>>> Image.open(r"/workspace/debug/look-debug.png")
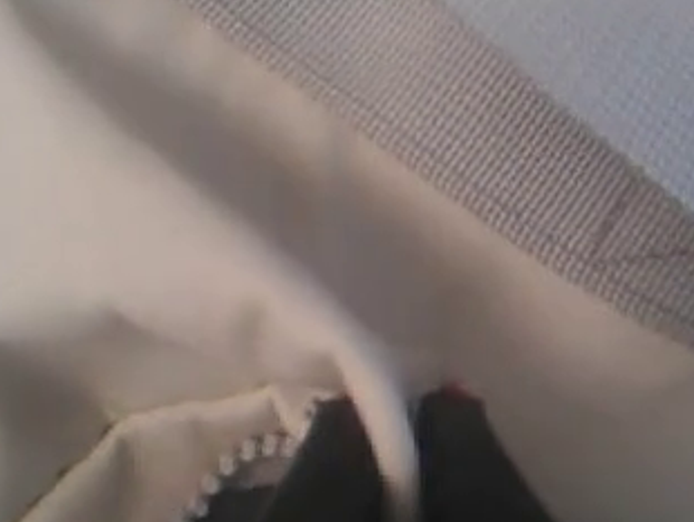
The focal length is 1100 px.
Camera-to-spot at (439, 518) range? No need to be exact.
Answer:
~94 mm
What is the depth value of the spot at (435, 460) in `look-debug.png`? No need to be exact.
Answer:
~101 mm
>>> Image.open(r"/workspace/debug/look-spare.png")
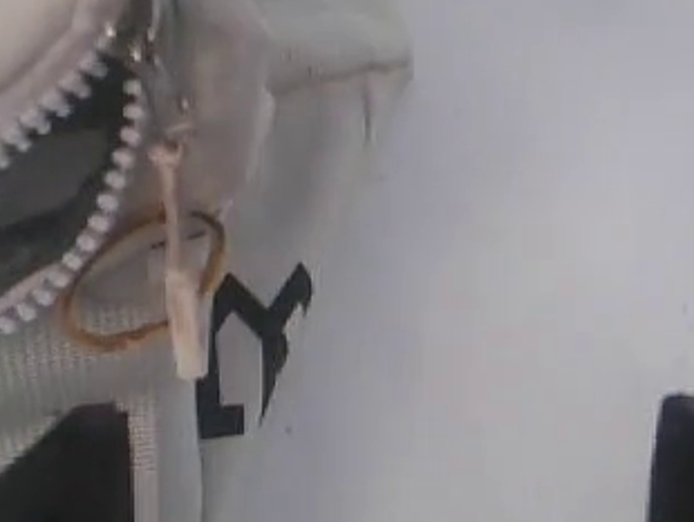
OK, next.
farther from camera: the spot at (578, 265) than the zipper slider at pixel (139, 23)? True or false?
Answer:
true
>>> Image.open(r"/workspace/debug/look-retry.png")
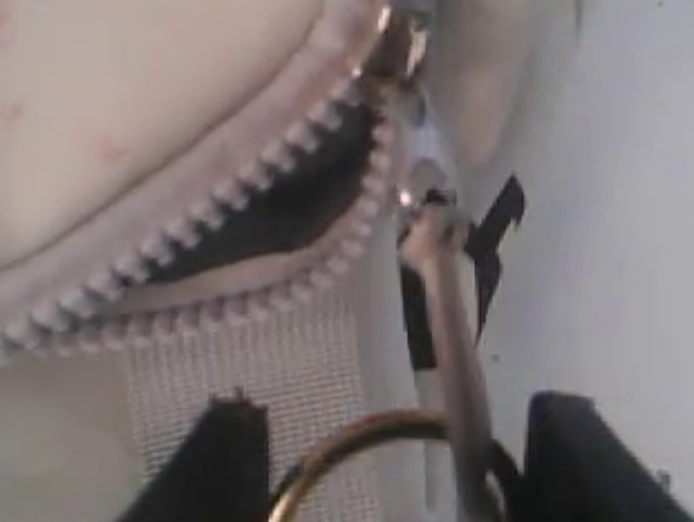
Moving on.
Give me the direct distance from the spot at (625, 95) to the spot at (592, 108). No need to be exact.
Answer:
~10 mm
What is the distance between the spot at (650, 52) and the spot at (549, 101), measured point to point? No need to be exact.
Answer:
~40 mm
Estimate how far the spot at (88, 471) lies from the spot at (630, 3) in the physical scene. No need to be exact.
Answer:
~162 mm
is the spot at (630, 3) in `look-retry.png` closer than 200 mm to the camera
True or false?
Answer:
false
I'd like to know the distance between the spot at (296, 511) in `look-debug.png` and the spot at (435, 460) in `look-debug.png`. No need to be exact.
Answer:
~15 mm
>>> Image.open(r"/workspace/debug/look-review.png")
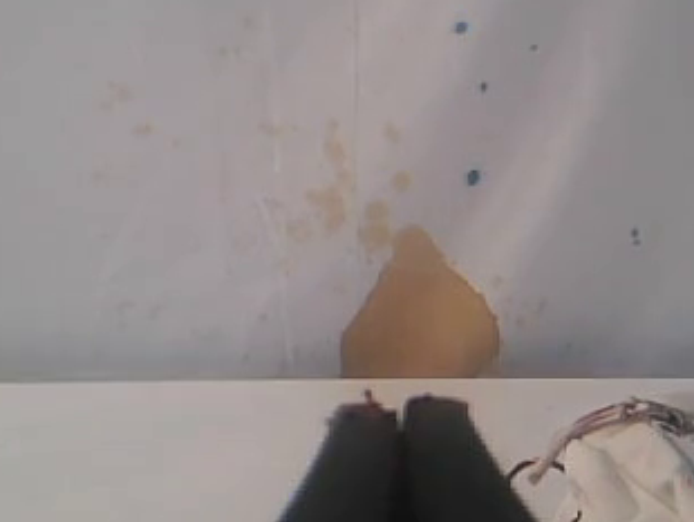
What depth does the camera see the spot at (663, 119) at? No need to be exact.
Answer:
~717 mm
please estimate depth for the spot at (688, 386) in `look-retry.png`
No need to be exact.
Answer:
~249 mm
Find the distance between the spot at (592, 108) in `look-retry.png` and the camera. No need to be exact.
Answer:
~250 mm
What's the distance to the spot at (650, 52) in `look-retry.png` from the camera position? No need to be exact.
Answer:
~259 mm
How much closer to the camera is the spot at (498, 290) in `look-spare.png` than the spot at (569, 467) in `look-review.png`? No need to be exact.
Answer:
80 mm
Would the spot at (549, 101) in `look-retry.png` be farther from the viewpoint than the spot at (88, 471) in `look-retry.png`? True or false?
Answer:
true
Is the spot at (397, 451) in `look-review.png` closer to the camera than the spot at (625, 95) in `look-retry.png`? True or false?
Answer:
true
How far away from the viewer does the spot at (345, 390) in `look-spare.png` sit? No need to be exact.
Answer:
~272 mm
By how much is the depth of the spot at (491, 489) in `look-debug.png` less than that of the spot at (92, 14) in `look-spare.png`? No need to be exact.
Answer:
55 mm
